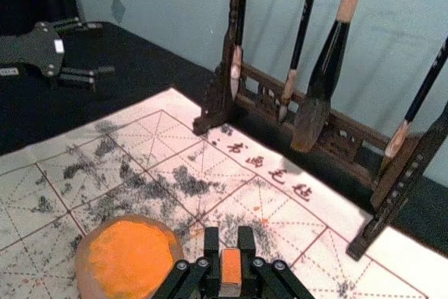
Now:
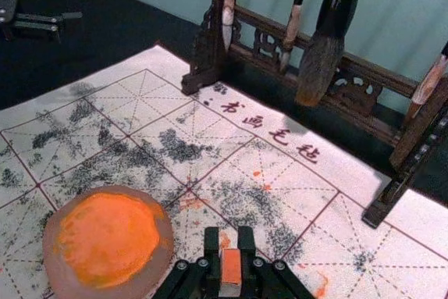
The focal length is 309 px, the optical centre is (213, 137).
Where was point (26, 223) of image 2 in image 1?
[59, 244]
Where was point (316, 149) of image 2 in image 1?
[309, 188]
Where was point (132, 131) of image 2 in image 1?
[149, 166]
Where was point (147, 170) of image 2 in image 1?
[161, 202]
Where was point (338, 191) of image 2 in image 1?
[326, 227]
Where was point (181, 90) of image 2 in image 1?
[192, 131]
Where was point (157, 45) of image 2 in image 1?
[172, 88]
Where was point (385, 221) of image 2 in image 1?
[366, 254]
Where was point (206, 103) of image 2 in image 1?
[214, 143]
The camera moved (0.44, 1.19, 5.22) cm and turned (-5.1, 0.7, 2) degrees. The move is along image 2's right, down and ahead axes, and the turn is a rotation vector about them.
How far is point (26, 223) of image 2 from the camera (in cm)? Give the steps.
Match in image 1: (59, 244)
Lens distortion: small
Without the rotation = (59, 244) rotated by (5.1, -0.7, -2) degrees = (62, 220)
Disparity in x = 62 - 26 = 36 px
Pixels from centre = 62 - 213 = -151 px
Depth = (focal length · move right - pixels from centre · move ahead) / disparity = (309 · 0.44 - (-151) · 5.22) / 36 = (135.96 - (-788.22)) / 36 = 924.18 / 36 = 25.7 cm
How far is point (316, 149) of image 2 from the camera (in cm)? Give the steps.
Match in image 1: (309, 188)
Lens distortion: small
Without the rotation = (309, 188) rotated by (5.1, -0.7, -2) degrees = (305, 157)
Disparity in x = 305 - 316 = -11 px
Pixels from centre = 305 - 213 = 92 px
Depth = (focal length · move right - pixels from centre · move ahead) / disparity = (309 · 0.44 - 92 · 5.22) / (-11) = (135.96 - 480.24) / (-11) = -344.28 / (-11) = 31.3 cm
